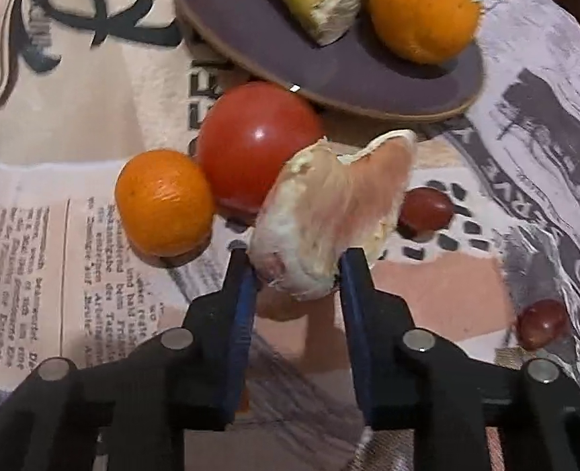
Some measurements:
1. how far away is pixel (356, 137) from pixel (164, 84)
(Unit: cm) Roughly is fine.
9 cm
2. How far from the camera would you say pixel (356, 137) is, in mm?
192 mm
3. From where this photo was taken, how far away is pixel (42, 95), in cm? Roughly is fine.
16 cm
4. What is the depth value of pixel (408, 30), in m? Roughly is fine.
0.19 m
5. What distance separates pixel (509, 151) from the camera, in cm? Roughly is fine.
22 cm
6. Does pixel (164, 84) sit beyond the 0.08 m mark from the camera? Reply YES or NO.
YES
